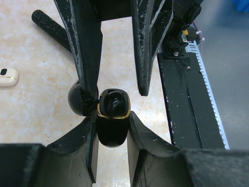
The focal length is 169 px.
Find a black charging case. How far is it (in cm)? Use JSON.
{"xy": [112, 132], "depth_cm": 10.9}
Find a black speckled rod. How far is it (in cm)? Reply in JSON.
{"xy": [50, 27], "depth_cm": 43.7}
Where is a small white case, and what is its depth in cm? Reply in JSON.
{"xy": [5, 77], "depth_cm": 37.1}
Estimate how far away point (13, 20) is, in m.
0.478
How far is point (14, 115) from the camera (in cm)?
36.0
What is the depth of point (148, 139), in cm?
8.4
